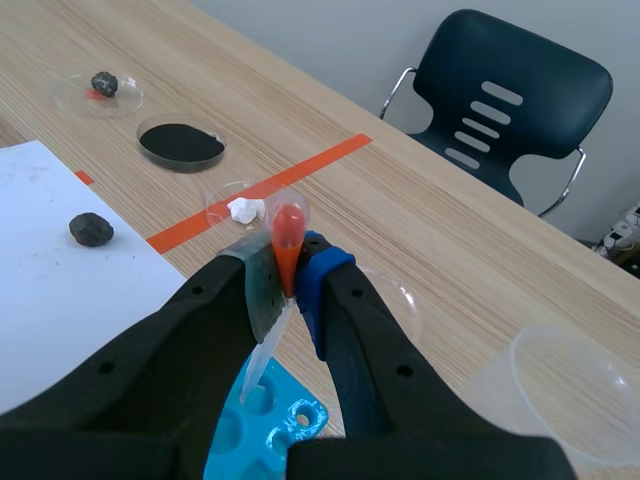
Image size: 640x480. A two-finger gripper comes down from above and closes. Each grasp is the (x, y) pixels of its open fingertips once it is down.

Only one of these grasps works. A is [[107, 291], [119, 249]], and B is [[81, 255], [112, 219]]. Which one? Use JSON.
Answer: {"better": "B", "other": "misses"}

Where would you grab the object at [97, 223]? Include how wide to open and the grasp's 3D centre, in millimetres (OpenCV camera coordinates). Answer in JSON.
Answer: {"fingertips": [[53, 233], [129, 234]], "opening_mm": 52, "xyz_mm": [-179, -3, 297]}

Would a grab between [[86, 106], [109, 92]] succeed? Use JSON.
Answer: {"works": false, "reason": "finger_hits_object"}

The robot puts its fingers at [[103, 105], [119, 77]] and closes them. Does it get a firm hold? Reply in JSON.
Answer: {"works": true}

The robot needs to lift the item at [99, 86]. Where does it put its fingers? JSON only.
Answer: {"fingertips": [[76, 90], [133, 88]]}

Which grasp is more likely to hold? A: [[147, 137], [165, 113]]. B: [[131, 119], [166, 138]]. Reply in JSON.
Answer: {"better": "B", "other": "slips"}

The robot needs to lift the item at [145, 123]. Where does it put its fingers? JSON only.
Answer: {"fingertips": [[142, 113], [172, 136]]}

